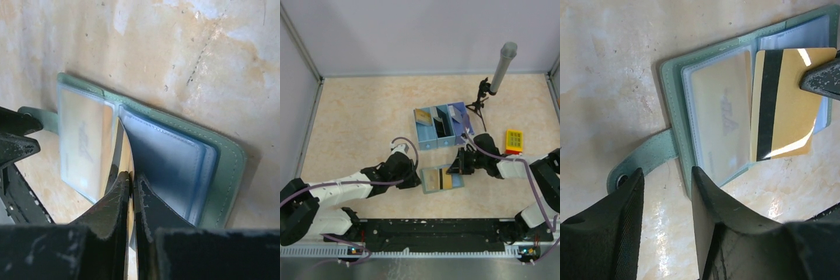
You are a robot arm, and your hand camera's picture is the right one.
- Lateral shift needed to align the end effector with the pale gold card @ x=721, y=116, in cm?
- right 3.6 cm
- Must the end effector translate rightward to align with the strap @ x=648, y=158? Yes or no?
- no
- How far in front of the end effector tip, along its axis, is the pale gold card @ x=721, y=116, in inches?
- approximately 1.6 in
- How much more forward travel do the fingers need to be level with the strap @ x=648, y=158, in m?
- approximately 0.013 m
